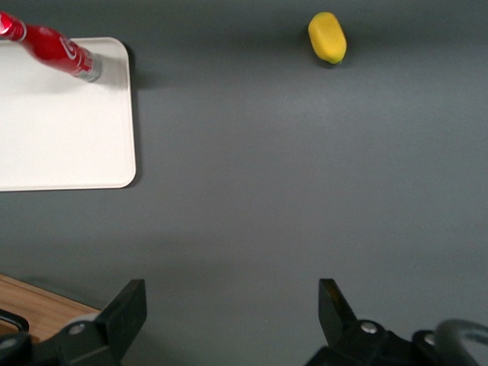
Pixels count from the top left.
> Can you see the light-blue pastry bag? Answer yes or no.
No
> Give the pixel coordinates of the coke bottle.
(50, 49)
